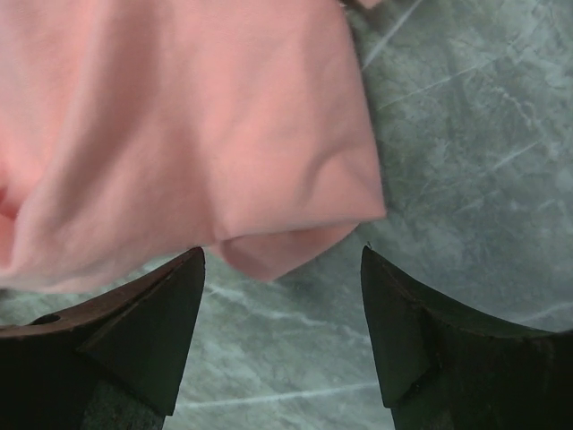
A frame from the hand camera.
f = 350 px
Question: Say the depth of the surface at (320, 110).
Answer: Approximately 111 millimeters

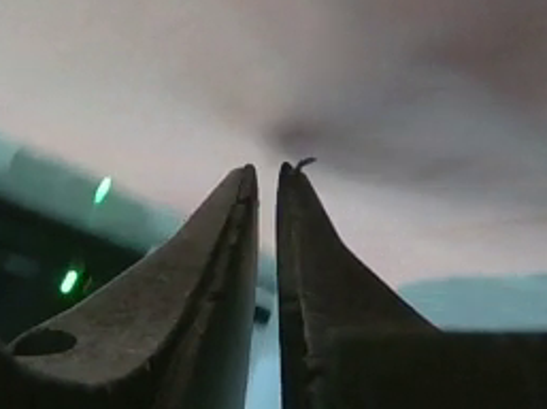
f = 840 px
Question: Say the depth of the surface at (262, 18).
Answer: Approximately 108 millimeters

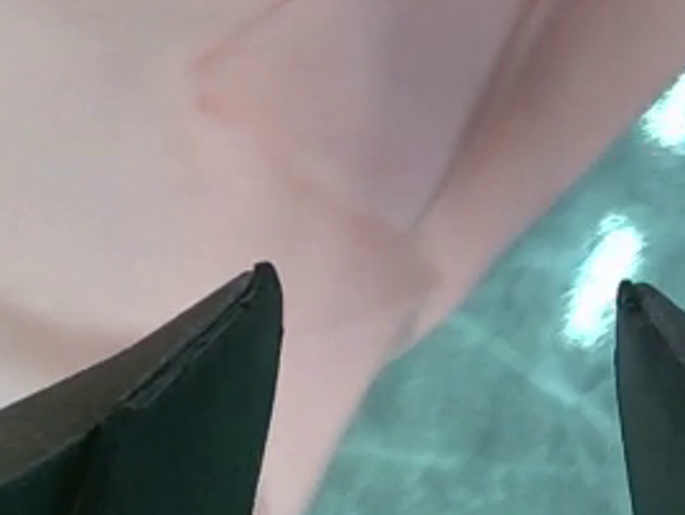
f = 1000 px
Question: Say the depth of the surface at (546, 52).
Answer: Approximately 206 millimeters

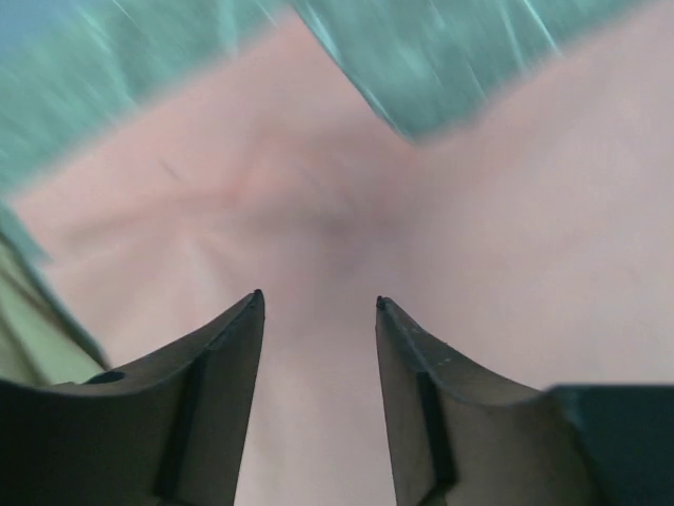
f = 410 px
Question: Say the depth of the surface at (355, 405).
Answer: Approximately 242 millimeters

